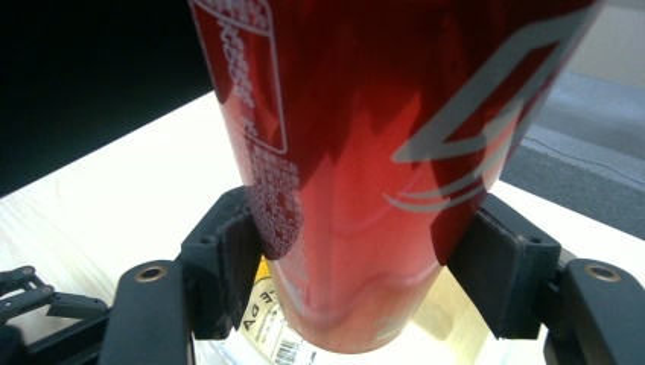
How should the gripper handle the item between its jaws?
Hold it steadily with gentle, even pressure so its thin sides don't dent.
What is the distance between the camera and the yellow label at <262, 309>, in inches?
11.2
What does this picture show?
A robot gripper's dark jaws are around a shiny red can above a pale surface.
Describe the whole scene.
A close-up wrist view shows a red can with white markings between two dark gripper jaws. Behind it is an item with a printed label and barcode, on or near a bright, pale surface. The background is black on the left, with a grey textured area on the right.
